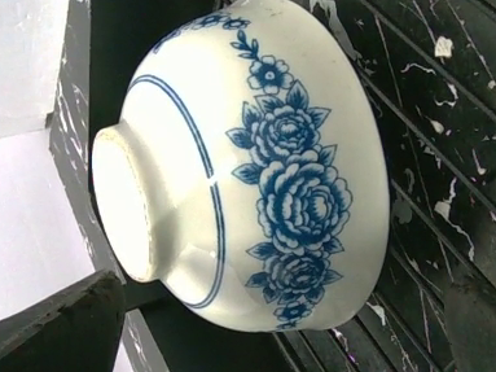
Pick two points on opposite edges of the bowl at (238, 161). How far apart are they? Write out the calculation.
Physical span ~ 9.3 cm
Edges: (201, 16), (275, 329)
Span in pixels = sqrt((275 - 201)**2 + (329 - 16)**2) = 322 px
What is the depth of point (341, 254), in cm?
15.4
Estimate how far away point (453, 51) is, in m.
0.159
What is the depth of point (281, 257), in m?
0.151
